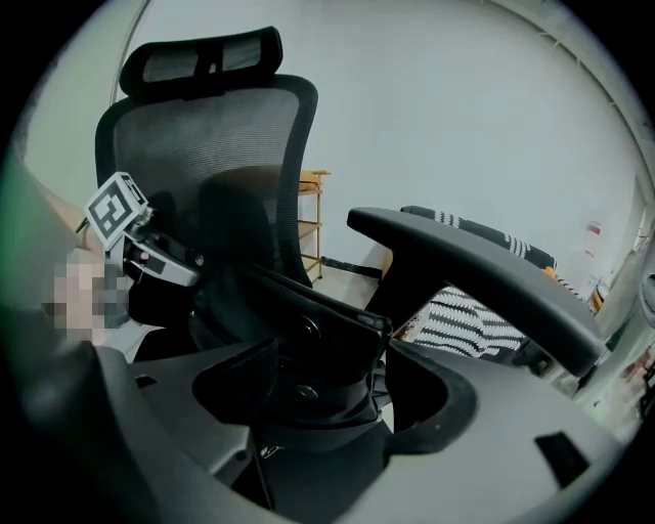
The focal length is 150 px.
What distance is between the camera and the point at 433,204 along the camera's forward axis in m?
0.953

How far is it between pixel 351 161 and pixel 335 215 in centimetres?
43.6

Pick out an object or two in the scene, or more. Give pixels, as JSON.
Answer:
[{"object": "armrest", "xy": [482, 271]}]

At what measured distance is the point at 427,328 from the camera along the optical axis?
21.38 inches

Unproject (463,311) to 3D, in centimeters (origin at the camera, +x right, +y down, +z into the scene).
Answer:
(56.3, 20.5, 52.3)

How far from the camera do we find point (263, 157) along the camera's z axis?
258 mm

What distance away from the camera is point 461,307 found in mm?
539

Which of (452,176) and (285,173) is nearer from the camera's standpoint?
(285,173)

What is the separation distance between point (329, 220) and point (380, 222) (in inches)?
46.12

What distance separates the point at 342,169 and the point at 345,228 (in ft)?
1.529

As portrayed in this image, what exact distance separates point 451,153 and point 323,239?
1200mm

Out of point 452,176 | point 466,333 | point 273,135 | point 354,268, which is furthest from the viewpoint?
point 354,268

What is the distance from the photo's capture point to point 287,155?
27.4 cm

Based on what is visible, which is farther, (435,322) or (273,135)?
(435,322)

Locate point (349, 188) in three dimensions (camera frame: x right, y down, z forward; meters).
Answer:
(0.146, -0.563, 1.099)

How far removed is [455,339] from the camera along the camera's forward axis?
51.7 centimetres

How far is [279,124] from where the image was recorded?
0.248 meters

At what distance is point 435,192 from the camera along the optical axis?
0.913 metres
